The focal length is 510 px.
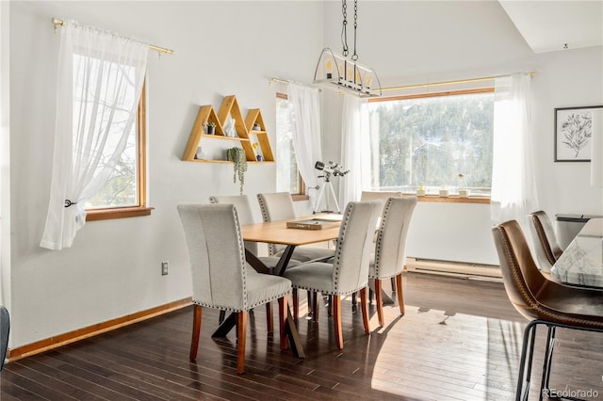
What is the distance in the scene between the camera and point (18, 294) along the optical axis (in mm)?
3271

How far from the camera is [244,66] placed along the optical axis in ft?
17.2

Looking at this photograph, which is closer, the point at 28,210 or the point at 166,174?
the point at 28,210

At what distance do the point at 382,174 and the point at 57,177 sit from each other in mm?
4074

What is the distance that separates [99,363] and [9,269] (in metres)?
0.84

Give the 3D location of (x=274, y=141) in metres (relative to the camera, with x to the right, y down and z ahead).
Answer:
(-0.31, -0.67, 5.78)

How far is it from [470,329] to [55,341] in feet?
9.76

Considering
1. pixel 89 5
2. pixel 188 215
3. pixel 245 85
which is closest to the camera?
pixel 188 215

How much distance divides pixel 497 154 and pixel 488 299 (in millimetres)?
1633

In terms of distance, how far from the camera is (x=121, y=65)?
382 centimetres

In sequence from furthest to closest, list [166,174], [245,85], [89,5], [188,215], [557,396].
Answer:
[245,85] > [166,174] > [89,5] > [188,215] > [557,396]

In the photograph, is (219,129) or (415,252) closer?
(219,129)

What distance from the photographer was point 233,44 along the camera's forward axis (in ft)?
16.7

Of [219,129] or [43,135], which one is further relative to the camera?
[219,129]

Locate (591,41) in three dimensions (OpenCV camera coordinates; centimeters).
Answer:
(276, -151, 482)

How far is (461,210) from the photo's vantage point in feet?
19.0

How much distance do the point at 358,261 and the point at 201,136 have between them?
1943mm

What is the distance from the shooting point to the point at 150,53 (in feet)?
13.7

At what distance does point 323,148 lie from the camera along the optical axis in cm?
679

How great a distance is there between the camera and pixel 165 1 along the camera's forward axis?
14.1ft

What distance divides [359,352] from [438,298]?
1.68 meters

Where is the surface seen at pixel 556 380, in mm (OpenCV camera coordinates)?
(1423, 1007, 2822)

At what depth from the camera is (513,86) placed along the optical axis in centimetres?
535
